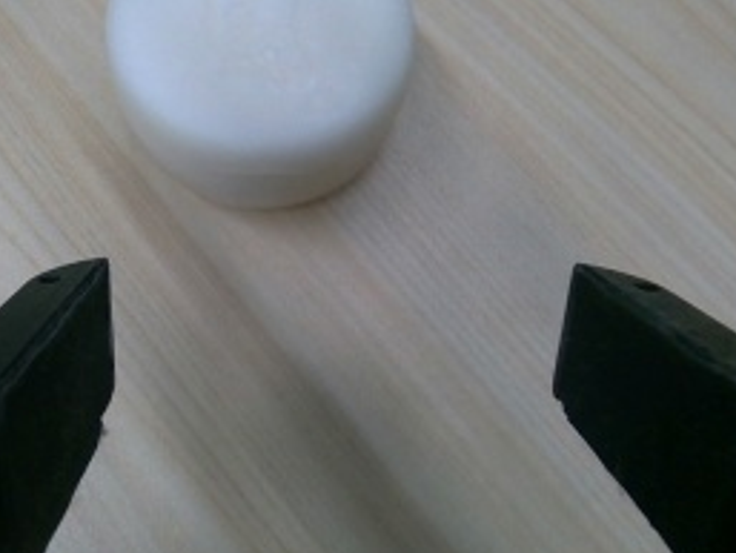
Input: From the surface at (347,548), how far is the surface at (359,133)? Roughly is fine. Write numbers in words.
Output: four inches
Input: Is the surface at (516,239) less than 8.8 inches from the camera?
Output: yes
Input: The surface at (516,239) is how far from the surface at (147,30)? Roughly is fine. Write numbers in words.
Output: four inches
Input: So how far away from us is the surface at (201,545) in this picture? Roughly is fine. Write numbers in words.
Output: five inches
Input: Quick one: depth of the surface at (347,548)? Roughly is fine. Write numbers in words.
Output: six inches
